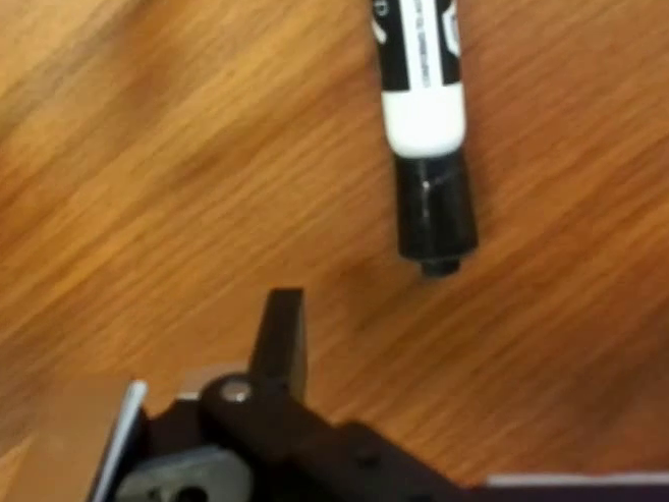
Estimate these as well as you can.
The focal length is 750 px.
> Given the point at <574, 469> and the point at <227, 487>, return the one closer to the camera. Format: JSON
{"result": "point at <227, 487>"}
> Give me the range from the camera to the point at <386, 272>. Answer in cm. Format: JSON
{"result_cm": 18.3}
> Between the point at <297, 384> and the point at <464, 451>, how much farther out is the latter? Answer in cm. Format: JSON
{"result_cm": 5.6}
> I'd like the distance from the camera to the point at <647, 42>. Answer in cm. Format: JSON
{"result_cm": 16.0}
> Range to the point at <398, 221>? Answer in cm. Format: JSON
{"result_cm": 17.2}
